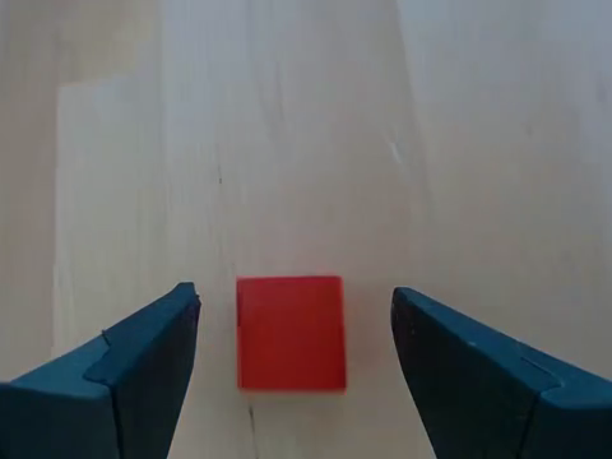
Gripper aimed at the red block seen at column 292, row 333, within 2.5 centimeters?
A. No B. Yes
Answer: B. Yes
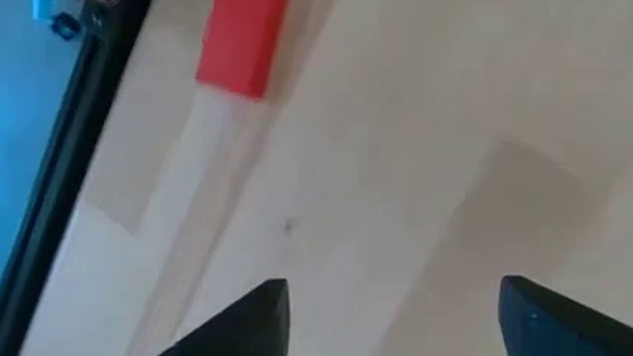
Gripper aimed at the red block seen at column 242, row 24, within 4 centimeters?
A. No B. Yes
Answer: A. No
